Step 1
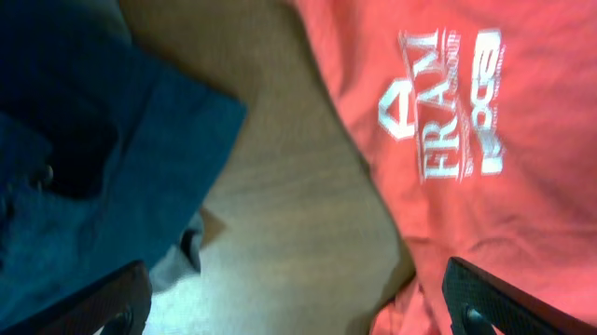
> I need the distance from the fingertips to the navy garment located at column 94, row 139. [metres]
0.144 m
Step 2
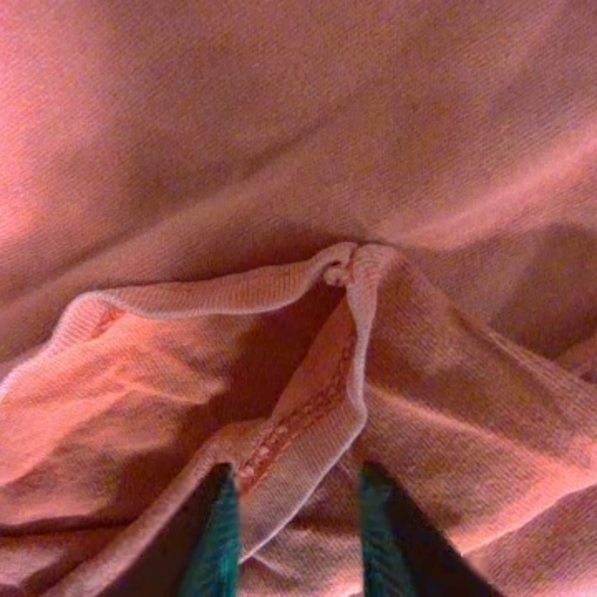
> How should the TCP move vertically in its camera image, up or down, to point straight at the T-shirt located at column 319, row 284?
up
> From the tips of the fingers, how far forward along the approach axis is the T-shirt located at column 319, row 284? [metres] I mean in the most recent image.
0.022 m
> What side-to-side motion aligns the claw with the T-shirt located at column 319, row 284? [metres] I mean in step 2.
0.004 m to the right
